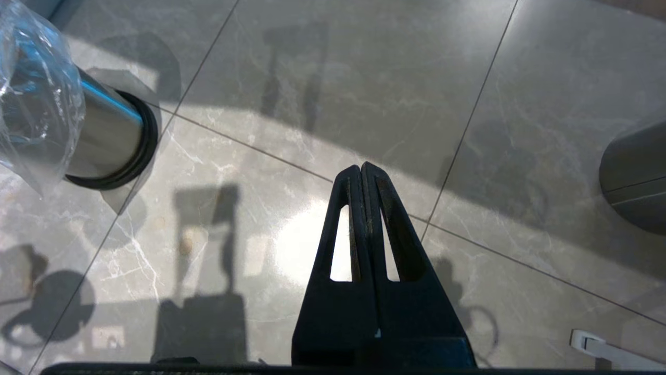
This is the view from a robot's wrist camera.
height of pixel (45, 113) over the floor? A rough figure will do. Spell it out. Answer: two hundred forty-one millimetres
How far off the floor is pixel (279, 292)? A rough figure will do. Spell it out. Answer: zero millimetres
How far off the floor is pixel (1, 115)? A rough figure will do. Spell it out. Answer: two hundred seventy-five millimetres
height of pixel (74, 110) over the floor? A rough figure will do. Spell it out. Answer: two hundred seven millimetres
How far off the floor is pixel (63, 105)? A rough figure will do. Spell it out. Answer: two hundred twenty-five millimetres
